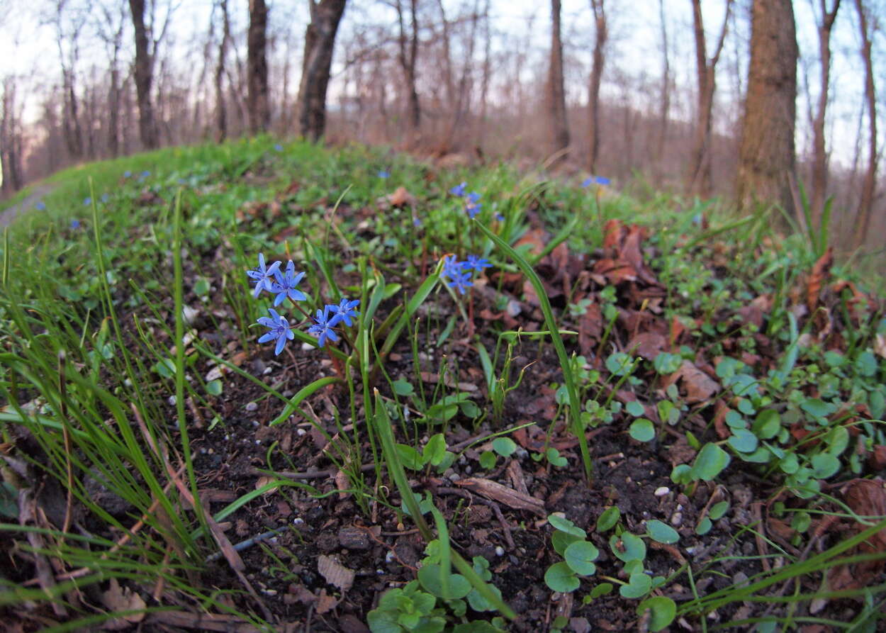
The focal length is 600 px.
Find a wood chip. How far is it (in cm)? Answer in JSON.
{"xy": [502, 495], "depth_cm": 42.5}
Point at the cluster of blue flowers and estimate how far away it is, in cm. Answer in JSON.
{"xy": [294, 294], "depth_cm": 37.5}
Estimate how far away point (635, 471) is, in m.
0.457
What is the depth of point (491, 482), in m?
0.433
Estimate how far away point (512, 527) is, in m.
0.408
